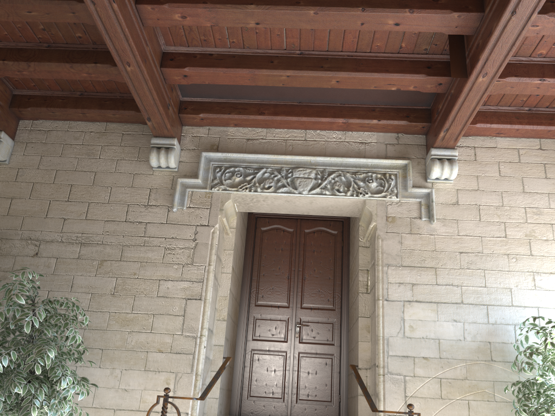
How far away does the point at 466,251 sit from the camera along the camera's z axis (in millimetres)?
3725

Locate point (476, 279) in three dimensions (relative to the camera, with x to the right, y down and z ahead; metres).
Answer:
(1.51, 0.37, 3.64)

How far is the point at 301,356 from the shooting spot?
183 inches

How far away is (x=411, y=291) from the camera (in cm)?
363

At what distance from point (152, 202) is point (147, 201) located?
0.04 m

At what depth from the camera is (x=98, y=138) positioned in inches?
165

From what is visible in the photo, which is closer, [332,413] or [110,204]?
[110,204]

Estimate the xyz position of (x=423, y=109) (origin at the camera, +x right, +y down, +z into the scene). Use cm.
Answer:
(120, -100, 397)

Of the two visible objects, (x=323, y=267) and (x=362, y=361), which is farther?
(x=323, y=267)

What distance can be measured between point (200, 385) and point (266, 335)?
1326 millimetres

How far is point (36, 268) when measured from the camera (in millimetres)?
3787

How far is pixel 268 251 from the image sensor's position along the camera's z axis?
5.03 m

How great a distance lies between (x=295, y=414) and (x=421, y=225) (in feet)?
6.93

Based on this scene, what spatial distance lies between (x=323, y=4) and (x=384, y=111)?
4.27ft

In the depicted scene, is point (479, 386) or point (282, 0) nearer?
point (282, 0)

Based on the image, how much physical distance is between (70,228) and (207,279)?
122 centimetres

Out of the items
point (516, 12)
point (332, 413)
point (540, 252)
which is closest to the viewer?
point (516, 12)

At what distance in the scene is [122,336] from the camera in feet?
11.7

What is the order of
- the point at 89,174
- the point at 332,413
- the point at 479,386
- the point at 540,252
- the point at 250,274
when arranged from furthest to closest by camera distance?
the point at 250,274 → the point at 332,413 → the point at 89,174 → the point at 540,252 → the point at 479,386

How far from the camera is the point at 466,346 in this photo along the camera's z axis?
3474mm

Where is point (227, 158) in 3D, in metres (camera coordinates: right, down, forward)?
(-0.42, -0.61, 4.06)

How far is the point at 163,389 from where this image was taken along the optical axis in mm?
3138

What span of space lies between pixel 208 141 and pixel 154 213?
2.57ft
